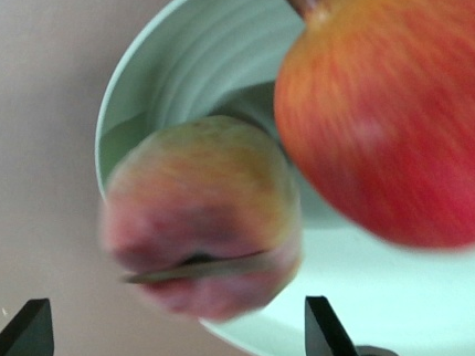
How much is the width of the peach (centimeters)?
7.9

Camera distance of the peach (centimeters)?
15.0

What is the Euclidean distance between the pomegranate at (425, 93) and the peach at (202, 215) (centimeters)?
8.3

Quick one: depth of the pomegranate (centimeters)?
9.6

